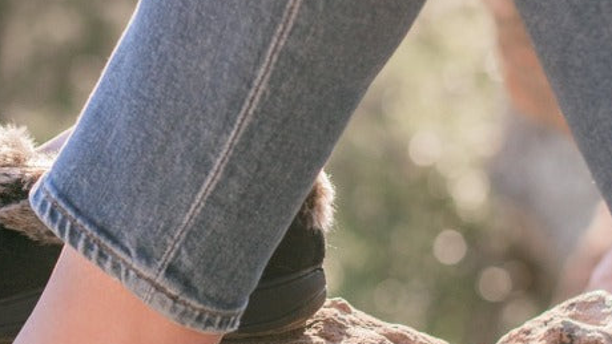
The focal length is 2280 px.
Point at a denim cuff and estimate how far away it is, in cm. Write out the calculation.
Location: (125, 264)
Edges: (29, 195), (226, 334)
Apparent size = √((226 − 29)² + (334 − 195)²) = 241 px
True size ≈ 10.4 cm
Distance from the camera = focal length × true size ÷ apparent size = 2280 × 10.4 ÷ 241 = 98.4 cm
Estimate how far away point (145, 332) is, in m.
1.018
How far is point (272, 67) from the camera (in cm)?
94.0
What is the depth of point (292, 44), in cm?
93.6
